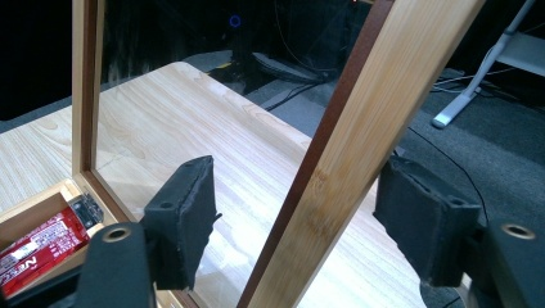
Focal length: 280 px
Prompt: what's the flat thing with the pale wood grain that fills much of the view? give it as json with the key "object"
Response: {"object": "table"}

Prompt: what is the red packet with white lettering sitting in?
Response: a small wooden box

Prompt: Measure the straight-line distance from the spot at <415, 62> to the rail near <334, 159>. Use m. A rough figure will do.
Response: 0.04 meters.

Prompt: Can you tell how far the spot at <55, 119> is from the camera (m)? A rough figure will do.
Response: 0.42 meters.

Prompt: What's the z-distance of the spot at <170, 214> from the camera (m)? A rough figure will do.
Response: 0.07 meters.

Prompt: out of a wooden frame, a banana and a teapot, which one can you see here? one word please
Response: frame

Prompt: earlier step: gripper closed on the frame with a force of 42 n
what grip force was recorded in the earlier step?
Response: it was 42 n

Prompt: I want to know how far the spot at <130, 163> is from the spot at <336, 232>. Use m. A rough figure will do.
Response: 0.18 meters.

